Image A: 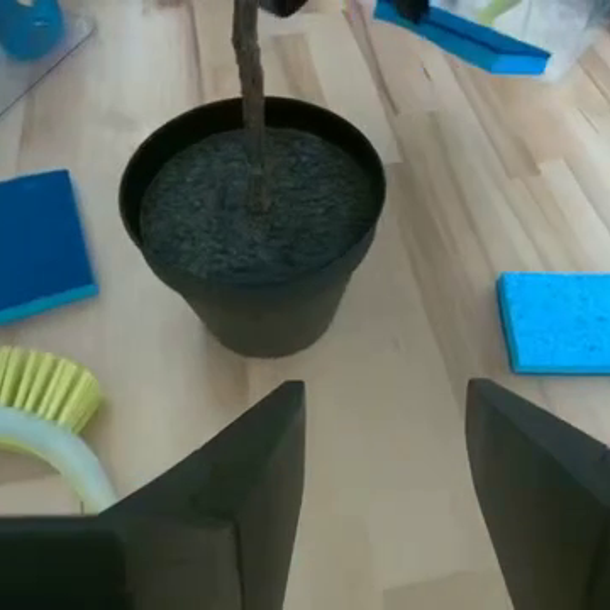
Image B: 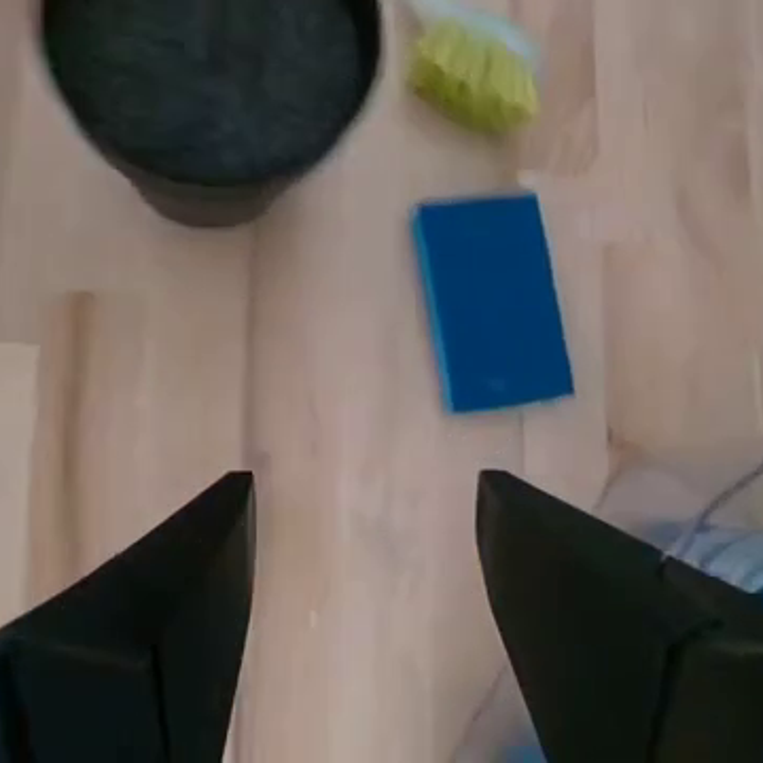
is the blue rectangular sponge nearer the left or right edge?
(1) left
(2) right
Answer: 2
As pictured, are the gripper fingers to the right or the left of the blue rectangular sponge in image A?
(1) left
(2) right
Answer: 1
